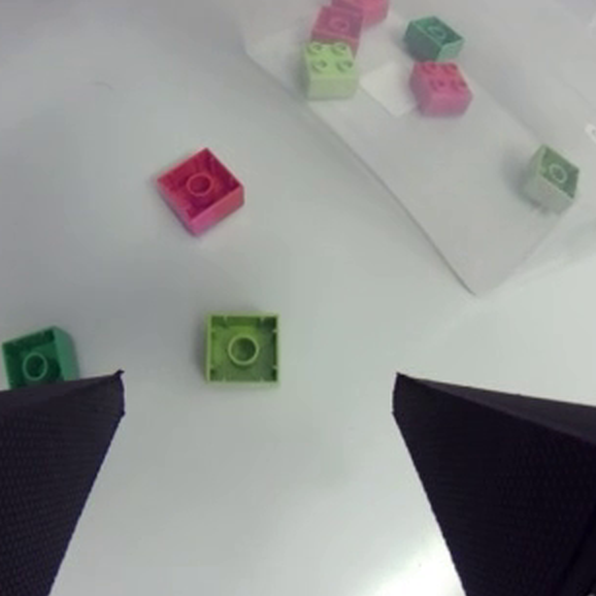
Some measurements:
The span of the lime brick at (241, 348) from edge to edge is 3.2 centimetres.
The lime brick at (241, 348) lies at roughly 19.5 centimetres from the camera.
